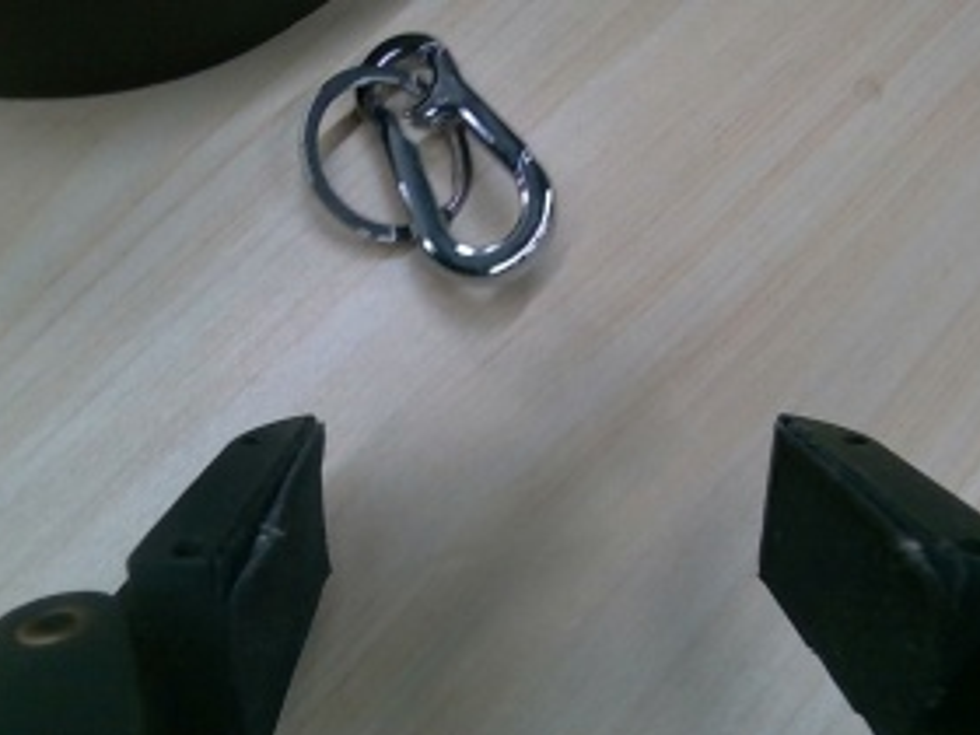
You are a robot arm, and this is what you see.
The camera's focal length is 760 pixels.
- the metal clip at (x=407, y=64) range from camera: 0.13 m.
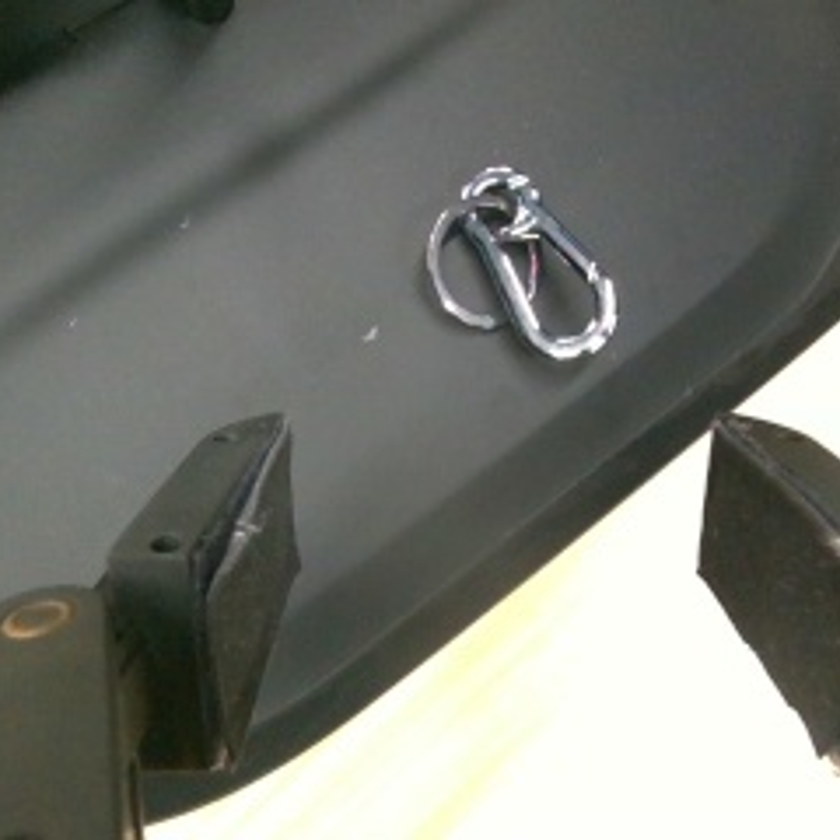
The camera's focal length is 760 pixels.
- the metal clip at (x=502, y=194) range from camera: 0.18 m.
